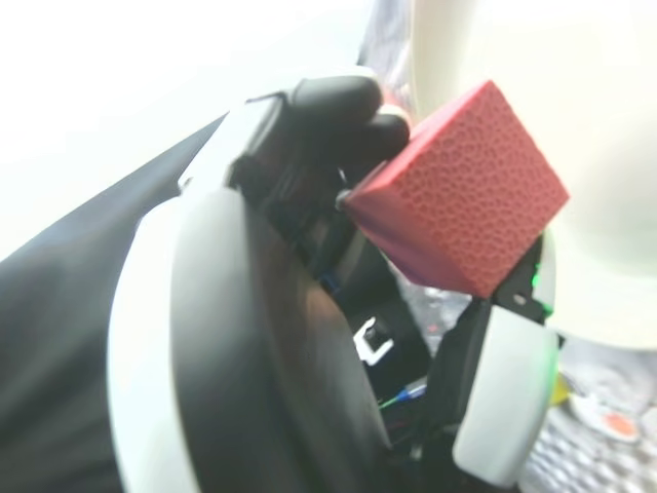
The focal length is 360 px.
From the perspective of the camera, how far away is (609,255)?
0.608ft

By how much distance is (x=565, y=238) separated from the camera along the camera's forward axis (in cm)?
21.2

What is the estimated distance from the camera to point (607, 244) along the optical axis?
0.608 feet

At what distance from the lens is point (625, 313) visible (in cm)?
18.3

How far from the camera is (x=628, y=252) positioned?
0.573 feet

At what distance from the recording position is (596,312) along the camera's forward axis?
0.664 feet
